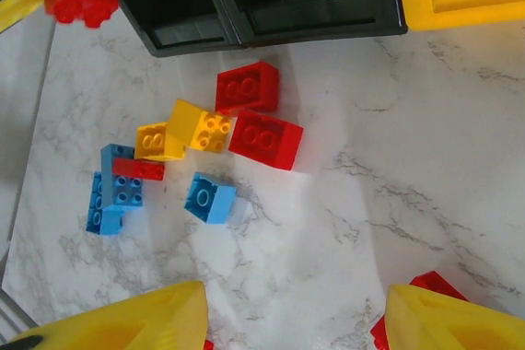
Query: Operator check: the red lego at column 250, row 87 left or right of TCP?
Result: Left.
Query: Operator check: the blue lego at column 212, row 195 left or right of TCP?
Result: Left.
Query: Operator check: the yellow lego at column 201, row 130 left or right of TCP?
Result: Left.
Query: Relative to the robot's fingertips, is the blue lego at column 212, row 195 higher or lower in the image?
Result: Higher.
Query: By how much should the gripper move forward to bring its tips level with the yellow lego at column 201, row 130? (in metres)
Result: About 0.198 m.
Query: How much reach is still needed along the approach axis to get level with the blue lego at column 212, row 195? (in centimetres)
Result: About 17.0 cm.
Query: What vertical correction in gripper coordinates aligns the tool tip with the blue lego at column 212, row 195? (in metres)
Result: Down: 0.067 m.
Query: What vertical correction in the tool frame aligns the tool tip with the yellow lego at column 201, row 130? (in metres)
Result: Down: 0.025 m.
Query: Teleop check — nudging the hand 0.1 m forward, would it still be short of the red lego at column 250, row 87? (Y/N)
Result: Y.
